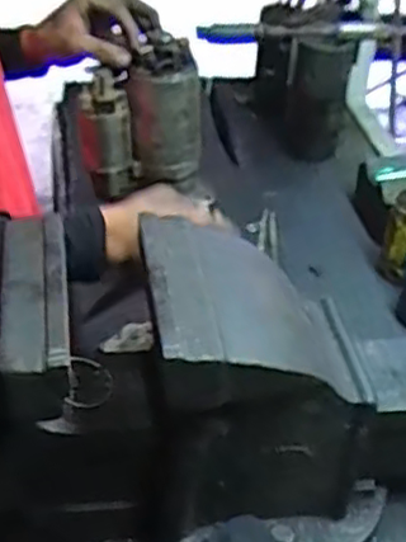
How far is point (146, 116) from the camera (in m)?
0.899
